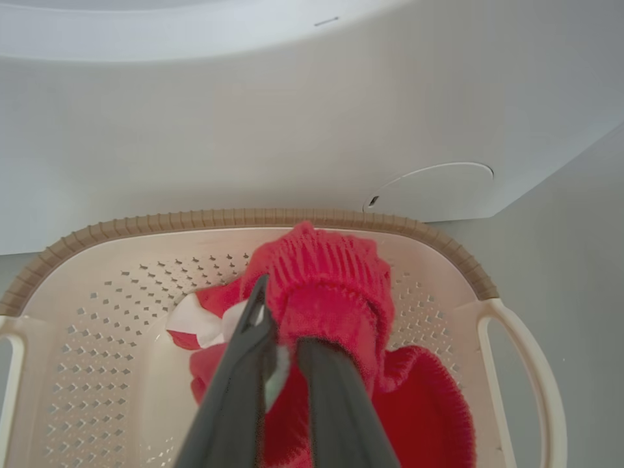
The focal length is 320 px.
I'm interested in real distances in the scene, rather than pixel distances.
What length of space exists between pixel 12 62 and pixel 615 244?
64.8 centimetres

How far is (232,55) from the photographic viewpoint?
0.551ft

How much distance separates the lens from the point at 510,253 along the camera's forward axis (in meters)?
0.408

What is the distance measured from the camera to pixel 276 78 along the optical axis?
0.614ft

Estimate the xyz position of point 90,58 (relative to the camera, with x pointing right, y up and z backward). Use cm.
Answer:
(-11.0, 8.8, -15.3)

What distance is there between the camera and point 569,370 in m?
0.361

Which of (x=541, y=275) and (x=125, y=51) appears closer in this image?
(x=125, y=51)

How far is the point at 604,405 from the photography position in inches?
13.82

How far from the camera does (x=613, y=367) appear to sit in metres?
0.371

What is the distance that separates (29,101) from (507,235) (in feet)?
1.597

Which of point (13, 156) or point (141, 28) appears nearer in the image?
point (141, 28)

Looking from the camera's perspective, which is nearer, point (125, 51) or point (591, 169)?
point (125, 51)

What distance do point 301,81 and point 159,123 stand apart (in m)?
0.095

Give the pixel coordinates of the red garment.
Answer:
[329,286]

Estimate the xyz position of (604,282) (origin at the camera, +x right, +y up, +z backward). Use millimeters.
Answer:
(384, -63, -415)

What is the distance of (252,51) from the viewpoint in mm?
167

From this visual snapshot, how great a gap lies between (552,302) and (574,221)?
13.2 cm

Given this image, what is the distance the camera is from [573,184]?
46.8 centimetres
